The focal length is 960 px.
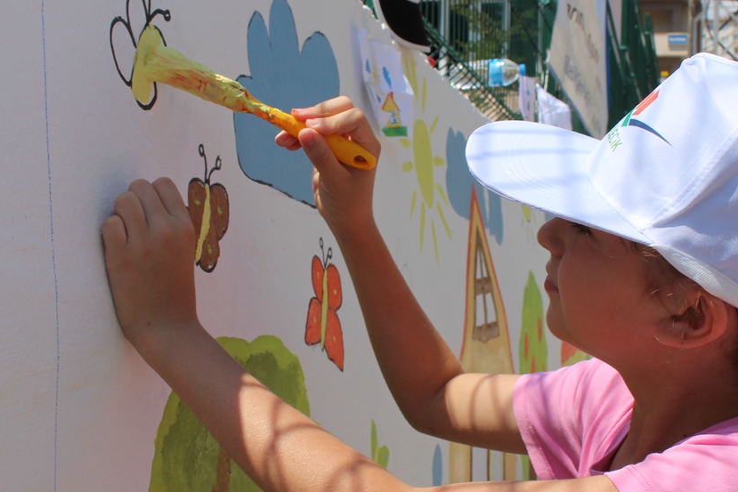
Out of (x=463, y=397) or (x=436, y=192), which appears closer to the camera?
(x=463, y=397)

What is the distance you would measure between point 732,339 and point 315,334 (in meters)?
0.75

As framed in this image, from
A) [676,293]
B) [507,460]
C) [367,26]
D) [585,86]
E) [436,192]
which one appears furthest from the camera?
[585,86]

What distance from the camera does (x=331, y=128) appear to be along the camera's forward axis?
54.1 inches

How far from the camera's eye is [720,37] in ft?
58.3

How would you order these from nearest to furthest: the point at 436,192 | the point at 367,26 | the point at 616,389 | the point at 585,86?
the point at 616,389
the point at 367,26
the point at 436,192
the point at 585,86

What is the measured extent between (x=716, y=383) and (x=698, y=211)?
0.95 ft

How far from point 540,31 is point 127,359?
168 inches

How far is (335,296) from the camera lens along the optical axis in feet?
6.08

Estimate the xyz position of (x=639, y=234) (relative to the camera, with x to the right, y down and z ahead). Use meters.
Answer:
(0.35, -0.01, 1.23)

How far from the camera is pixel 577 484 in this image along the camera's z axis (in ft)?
3.72

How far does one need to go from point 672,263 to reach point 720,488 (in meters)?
0.30

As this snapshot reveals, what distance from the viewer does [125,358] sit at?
1.17 meters

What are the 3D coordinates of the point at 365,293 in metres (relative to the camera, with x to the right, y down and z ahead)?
(-0.01, 0.08, 1.62)

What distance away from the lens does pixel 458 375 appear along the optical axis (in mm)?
1728

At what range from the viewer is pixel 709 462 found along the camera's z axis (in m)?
1.11

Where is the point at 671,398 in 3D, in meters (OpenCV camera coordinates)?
(0.44, 0.22, 1.36)

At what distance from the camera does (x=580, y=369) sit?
1691mm

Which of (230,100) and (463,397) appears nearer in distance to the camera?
(230,100)

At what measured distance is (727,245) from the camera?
1180mm

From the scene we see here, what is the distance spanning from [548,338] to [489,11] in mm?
1473

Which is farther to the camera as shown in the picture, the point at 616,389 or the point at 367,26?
the point at 367,26

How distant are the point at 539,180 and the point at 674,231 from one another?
0.80 feet
